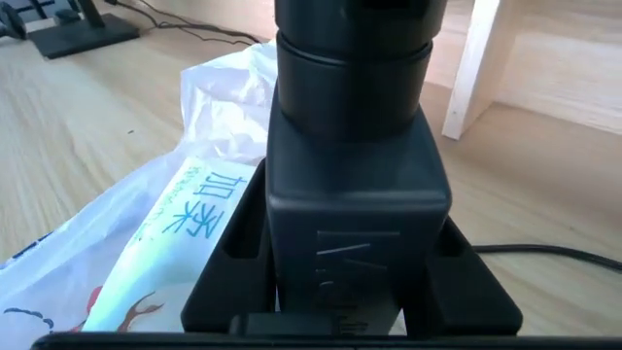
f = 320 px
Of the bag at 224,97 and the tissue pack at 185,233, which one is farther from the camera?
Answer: the bag
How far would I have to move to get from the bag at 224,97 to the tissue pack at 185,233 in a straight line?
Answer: 12.9 cm
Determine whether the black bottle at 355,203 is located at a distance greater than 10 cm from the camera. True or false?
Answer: false
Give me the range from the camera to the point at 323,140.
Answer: 7.1 cm
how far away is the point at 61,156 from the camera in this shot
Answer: 34.0 cm
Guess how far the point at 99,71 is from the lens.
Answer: 52.6 cm
